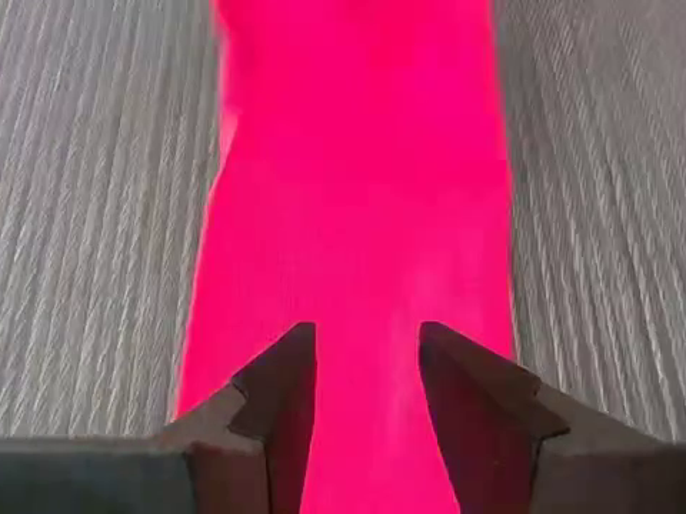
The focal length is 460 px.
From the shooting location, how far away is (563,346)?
0.563 feet

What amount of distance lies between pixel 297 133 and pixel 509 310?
10.9 centimetres

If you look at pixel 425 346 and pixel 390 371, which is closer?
pixel 425 346

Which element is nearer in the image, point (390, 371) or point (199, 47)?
point (390, 371)

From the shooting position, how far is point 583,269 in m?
0.18

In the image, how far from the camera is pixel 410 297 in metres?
0.17

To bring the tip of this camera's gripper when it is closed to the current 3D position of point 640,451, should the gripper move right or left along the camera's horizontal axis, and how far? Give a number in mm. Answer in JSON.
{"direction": "right", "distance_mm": 21}

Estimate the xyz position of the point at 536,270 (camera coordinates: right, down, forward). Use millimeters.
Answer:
(74, 5, 181)

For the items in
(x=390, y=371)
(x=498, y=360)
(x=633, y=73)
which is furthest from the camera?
(x=633, y=73)

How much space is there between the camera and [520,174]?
0.634 ft

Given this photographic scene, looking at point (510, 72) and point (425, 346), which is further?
point (510, 72)

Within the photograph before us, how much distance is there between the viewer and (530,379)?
76mm

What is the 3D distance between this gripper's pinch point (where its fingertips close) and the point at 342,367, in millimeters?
57

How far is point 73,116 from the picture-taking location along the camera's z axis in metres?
0.21

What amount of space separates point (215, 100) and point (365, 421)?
0.15 m

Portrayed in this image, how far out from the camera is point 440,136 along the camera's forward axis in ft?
0.62

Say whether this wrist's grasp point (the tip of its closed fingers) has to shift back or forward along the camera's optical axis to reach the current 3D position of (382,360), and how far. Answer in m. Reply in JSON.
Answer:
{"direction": "forward", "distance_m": 0.054}

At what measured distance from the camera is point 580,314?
175 mm

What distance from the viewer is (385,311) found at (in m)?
0.17

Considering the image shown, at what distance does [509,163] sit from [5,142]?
22.1 cm

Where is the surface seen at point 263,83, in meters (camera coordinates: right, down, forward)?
(-0.034, -0.075, 0.199)

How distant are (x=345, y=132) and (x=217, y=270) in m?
0.08

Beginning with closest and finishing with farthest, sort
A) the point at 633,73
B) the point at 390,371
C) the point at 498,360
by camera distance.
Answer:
the point at 498,360 < the point at 390,371 < the point at 633,73

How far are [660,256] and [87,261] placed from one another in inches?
8.90

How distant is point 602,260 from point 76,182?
21.9 cm

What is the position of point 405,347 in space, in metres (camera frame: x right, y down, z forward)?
(0.022, 0.032, 0.165)

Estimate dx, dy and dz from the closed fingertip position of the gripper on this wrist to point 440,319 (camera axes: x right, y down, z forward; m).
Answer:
(0.029, 0.002, 0.059)
